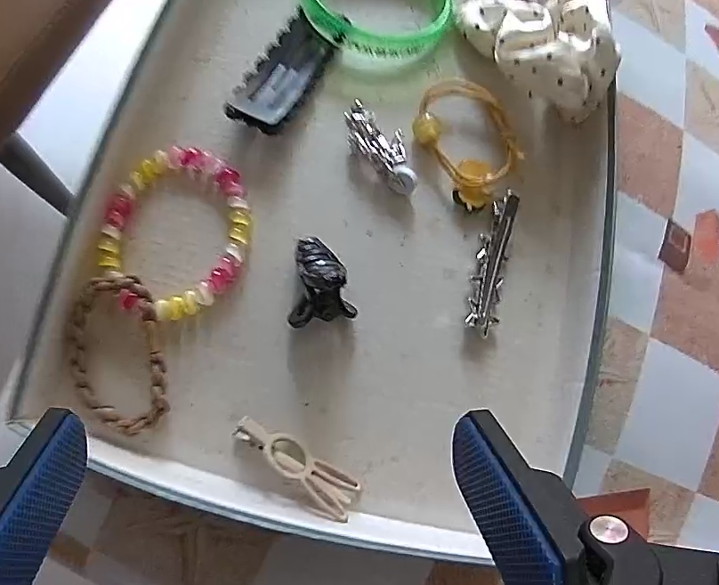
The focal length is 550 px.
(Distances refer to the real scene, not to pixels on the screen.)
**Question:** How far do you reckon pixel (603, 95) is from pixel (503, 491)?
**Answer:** 21.4 centimeters

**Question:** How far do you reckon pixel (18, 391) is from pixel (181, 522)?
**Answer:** 8.3 centimeters

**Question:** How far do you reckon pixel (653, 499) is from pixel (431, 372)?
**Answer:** 14.0 centimeters

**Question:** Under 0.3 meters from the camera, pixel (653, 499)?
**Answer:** Yep

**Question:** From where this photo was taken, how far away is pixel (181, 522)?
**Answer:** 19.9 centimeters

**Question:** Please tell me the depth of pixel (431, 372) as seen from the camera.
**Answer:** 22.6 centimeters

